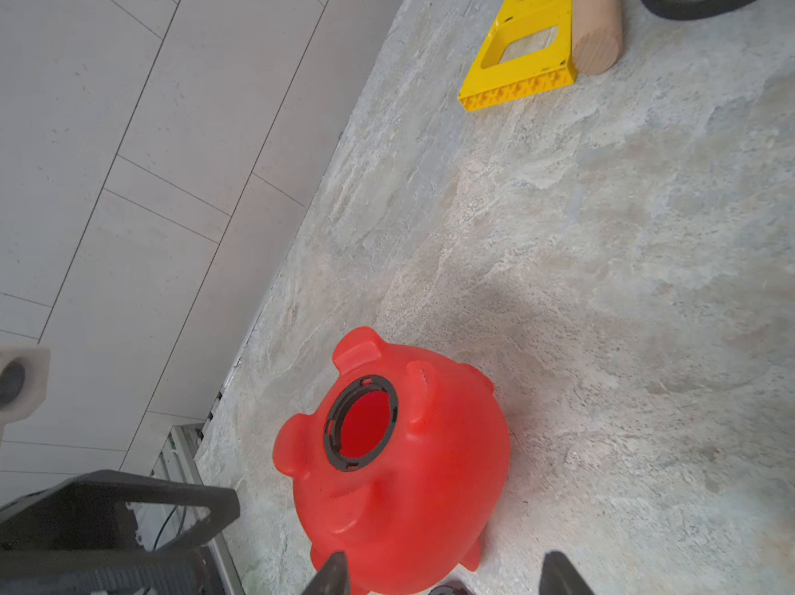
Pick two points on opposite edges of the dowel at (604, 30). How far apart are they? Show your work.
Physical span ≈ 3.1 cm
Opposite edges: (572, 30), (623, 30)
Apparent span = 623 − 572 = 51 px
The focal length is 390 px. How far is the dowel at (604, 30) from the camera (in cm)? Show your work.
Depth = focal length × physical span / apparent span = 390 × 3.1 / 51 = 23.7 cm
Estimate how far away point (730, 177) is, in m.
0.201
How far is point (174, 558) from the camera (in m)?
0.165
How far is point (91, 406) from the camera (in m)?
0.508
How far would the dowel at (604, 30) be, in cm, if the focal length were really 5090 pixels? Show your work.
Depth = focal length × physical span / apparent span = 5090 × 3.1 / 51 = 309.4 cm
